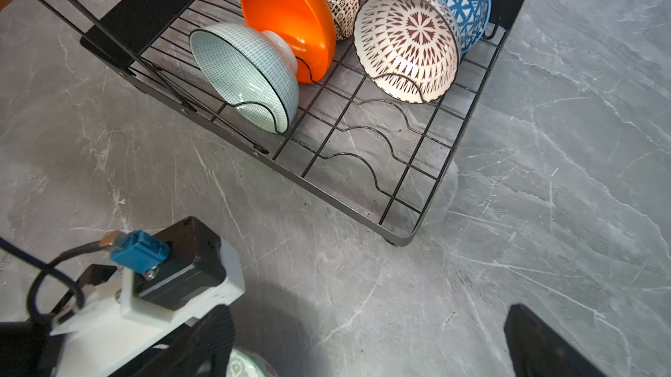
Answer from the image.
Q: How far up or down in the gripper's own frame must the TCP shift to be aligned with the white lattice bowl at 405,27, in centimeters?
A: Up 8.1cm
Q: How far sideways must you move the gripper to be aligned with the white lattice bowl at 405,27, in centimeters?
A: Right 3.9cm
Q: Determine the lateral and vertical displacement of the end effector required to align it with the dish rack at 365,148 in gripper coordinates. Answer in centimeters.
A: Left 0.6cm, then down 3.4cm
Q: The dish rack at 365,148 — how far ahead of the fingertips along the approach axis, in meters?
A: Around 0.219m
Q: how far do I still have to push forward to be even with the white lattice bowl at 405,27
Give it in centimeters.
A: Around 26.6cm
